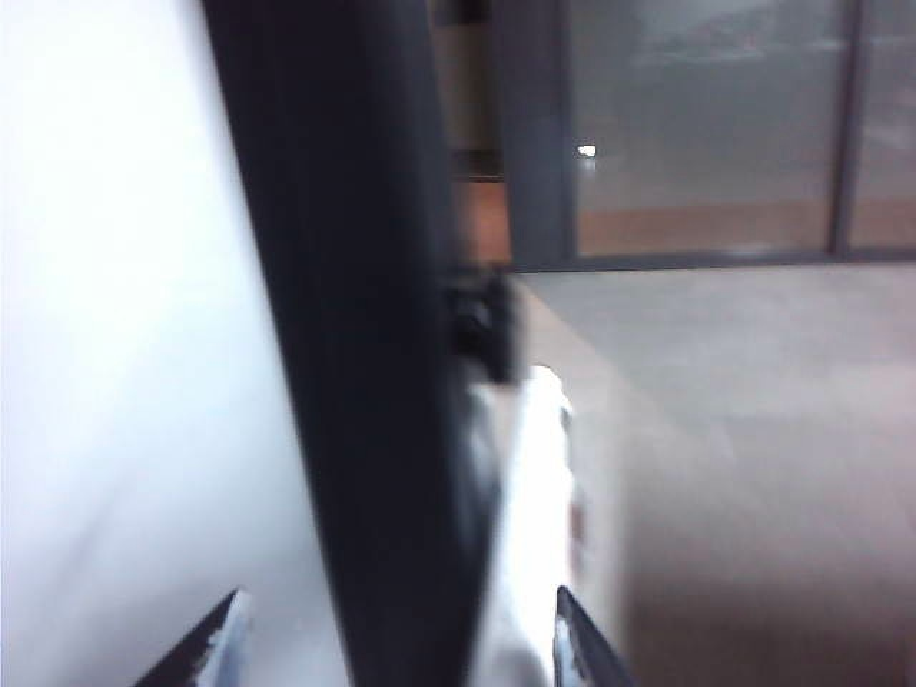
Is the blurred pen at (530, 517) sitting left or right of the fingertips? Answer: From what I can see, right.
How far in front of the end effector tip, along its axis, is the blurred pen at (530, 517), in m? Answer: Still 0.039 m.
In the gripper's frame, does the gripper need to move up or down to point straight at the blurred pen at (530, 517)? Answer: It's down.
